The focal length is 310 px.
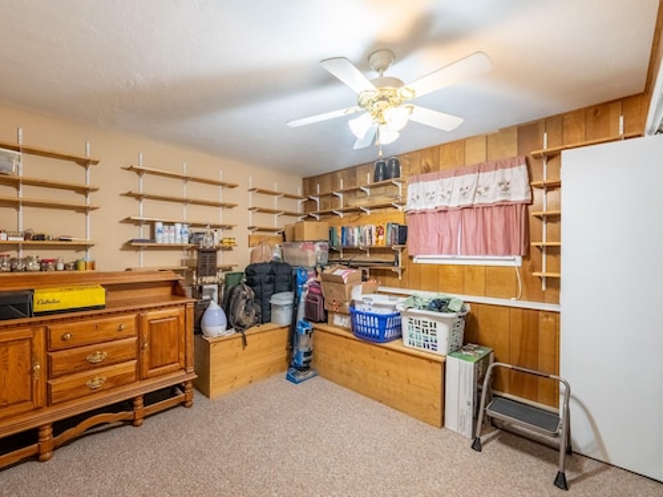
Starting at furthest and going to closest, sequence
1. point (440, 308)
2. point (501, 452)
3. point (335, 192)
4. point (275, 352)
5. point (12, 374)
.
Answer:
point (335, 192)
point (275, 352)
point (440, 308)
point (501, 452)
point (12, 374)

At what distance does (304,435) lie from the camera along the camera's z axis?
7.51 feet

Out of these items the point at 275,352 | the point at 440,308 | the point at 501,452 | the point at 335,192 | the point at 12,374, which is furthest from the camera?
the point at 335,192

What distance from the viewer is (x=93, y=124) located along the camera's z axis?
269 centimetres

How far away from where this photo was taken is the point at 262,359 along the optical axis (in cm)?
321

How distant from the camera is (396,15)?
5.09ft

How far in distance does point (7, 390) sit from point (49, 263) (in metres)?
1.10

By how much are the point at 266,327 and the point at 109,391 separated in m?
1.50

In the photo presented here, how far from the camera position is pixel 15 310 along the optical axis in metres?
1.80

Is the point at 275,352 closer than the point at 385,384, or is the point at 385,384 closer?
the point at 385,384

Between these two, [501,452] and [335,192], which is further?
[335,192]

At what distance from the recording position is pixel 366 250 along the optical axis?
410 centimetres

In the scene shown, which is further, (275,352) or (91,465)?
(275,352)

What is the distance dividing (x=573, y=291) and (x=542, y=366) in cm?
82

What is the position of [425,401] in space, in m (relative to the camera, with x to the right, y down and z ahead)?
(0.75, 1.26, 2.56)

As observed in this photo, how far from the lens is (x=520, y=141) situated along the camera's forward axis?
2.96m

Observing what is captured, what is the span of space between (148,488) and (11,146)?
9.19 ft

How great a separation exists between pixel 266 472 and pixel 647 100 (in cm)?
364

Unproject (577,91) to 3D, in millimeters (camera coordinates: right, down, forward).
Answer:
(1732, -1117, 2388)

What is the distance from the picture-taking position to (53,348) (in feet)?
6.33

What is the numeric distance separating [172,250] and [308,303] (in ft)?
5.53

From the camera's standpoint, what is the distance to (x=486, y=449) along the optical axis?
2253 mm

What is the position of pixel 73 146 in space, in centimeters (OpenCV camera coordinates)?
(-238, -93, 266)
